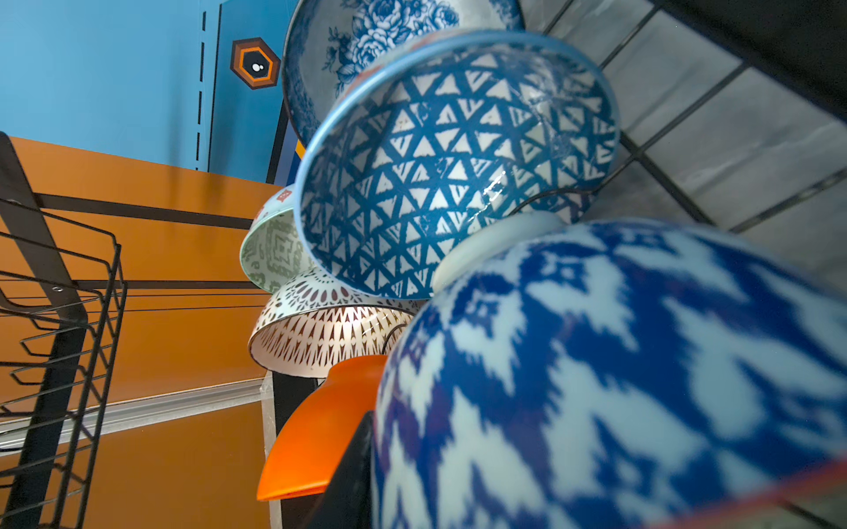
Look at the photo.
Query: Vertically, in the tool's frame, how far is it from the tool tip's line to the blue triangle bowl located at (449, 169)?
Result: 5.7 cm up
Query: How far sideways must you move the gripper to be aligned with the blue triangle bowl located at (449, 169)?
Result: 2.0 cm to the right
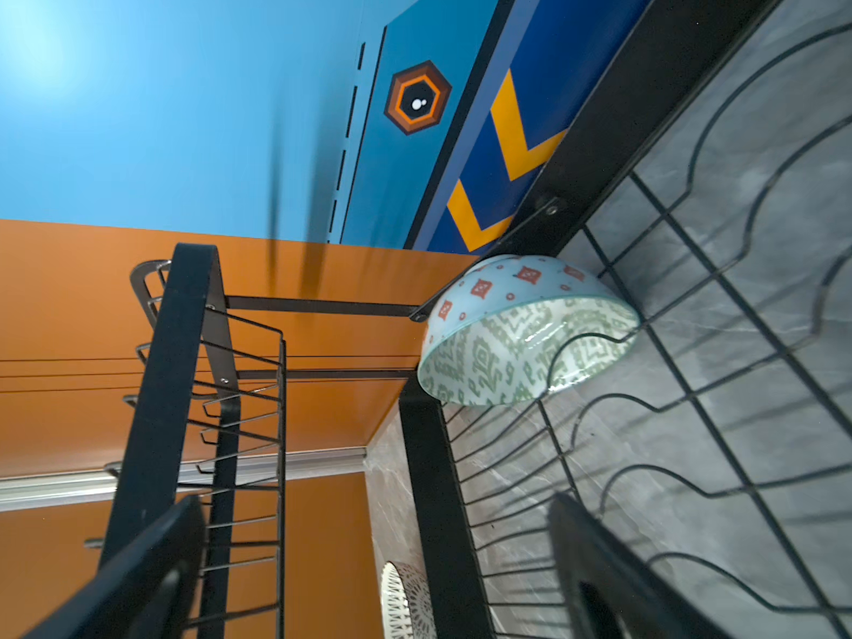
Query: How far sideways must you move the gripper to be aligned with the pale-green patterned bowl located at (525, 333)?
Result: 10.9 cm to the right
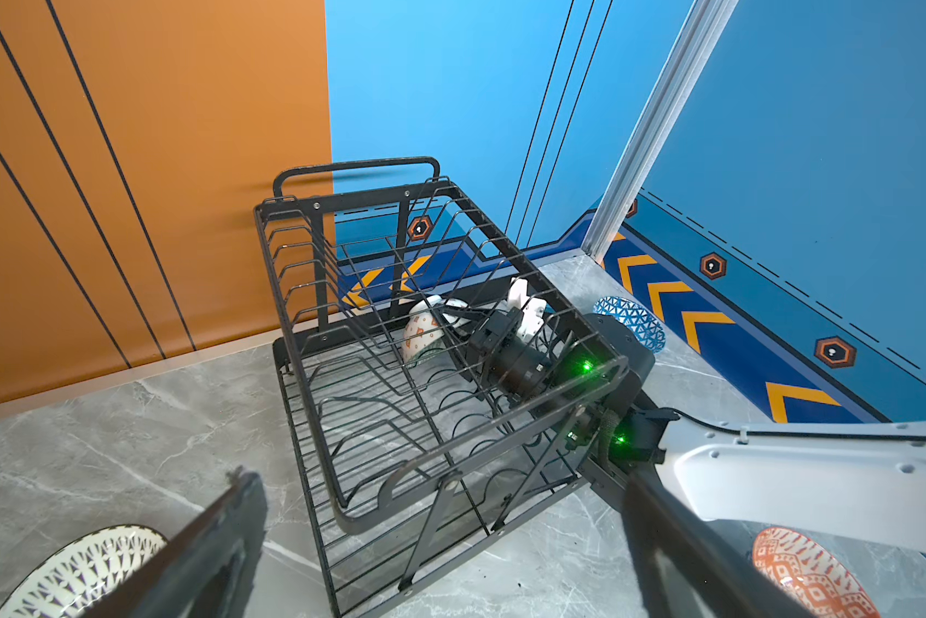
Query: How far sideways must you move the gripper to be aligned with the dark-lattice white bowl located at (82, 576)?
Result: 29.4 cm to the left
